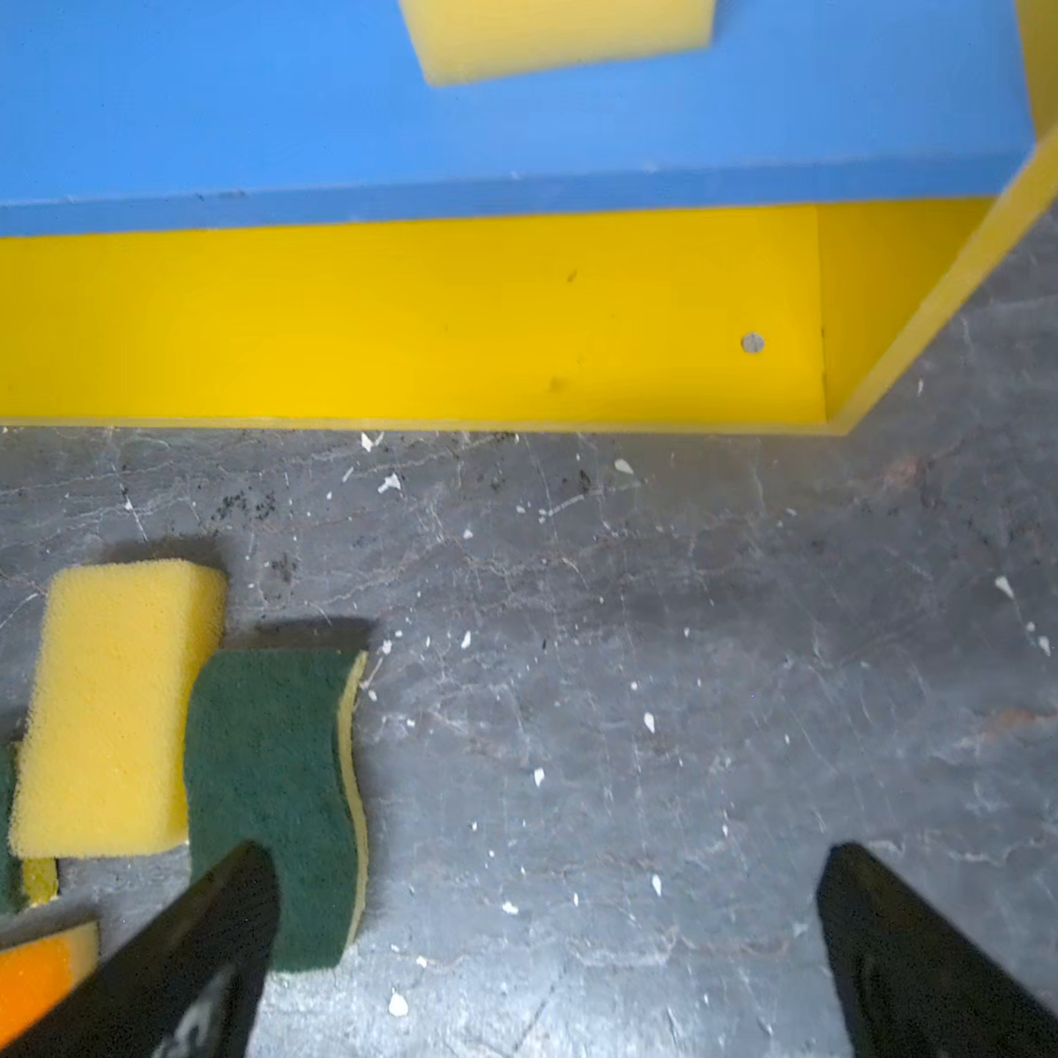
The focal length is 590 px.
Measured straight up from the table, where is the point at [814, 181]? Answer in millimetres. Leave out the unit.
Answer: 139
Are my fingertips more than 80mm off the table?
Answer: yep
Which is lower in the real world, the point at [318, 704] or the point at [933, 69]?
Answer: point at [318, 704]
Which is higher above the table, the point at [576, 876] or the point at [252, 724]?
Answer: point at [252, 724]
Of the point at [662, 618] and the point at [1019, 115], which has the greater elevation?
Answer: point at [1019, 115]
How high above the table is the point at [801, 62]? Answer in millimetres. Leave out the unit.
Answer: 144
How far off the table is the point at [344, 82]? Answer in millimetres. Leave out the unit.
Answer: 144
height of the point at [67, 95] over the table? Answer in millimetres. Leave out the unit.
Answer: 144
